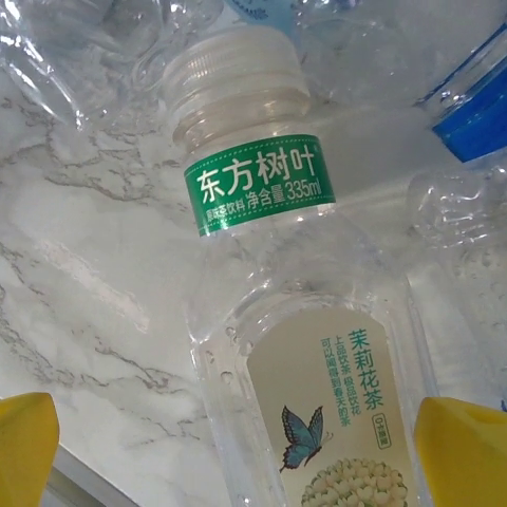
Identify whether the end effector should move up or down in the wrist image to point at the pale blue-labelled bottle at x=493, y=217.

Up.

lateral offset of the pale blue-labelled bottle at x=493, y=217 from the gripper fingers? (in cm)

Right by 8.7 cm.

What is the forward (approach-axis) distance from the jaw tips to the pale blue-labelled bottle at x=493, y=217? (in cm)

Around 6.4 cm.

